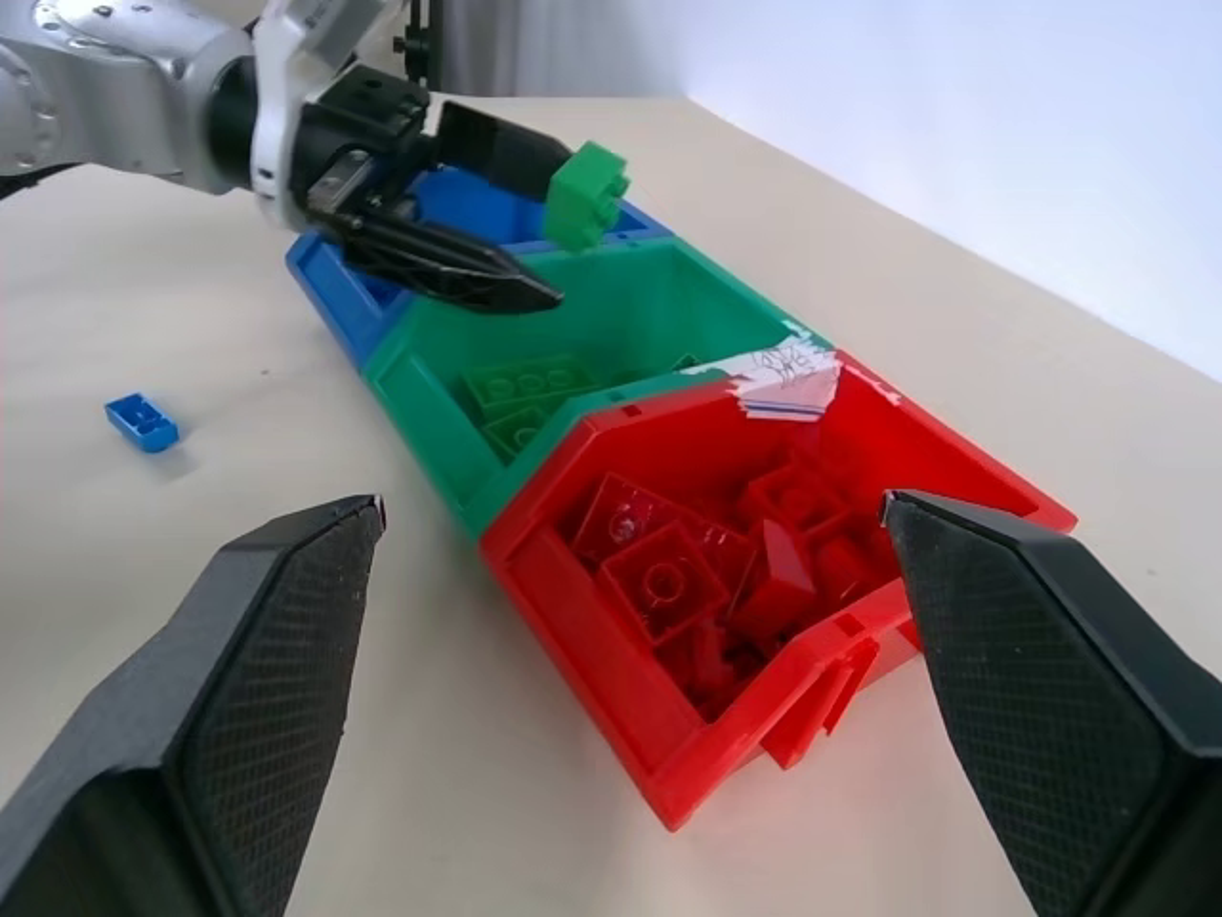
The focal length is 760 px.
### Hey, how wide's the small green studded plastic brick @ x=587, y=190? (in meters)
0.029

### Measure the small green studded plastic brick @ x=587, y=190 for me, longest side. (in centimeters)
4.0

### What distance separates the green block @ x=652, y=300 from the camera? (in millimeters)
401

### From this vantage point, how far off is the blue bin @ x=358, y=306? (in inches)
14.5

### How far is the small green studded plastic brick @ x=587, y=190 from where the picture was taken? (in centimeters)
28.7

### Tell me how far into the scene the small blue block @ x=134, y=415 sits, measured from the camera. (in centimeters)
32.4

